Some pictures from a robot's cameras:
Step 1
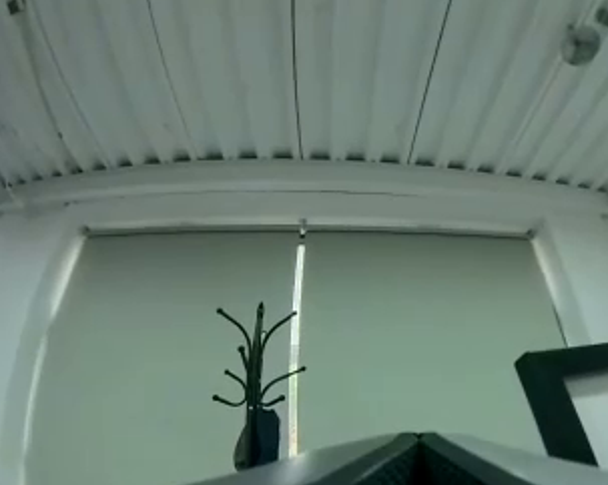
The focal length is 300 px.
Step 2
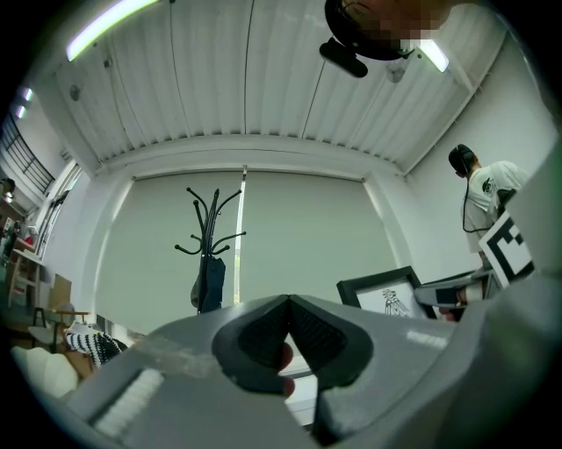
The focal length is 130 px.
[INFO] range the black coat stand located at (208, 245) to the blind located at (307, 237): 0.89 meters
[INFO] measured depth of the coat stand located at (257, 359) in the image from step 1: 1.11 meters
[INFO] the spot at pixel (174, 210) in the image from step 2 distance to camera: 1.15 meters
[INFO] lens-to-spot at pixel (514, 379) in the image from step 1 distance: 1.30 meters
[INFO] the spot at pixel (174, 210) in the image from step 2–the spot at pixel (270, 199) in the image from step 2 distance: 1.03 meters
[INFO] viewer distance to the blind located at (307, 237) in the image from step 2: 1.23 meters
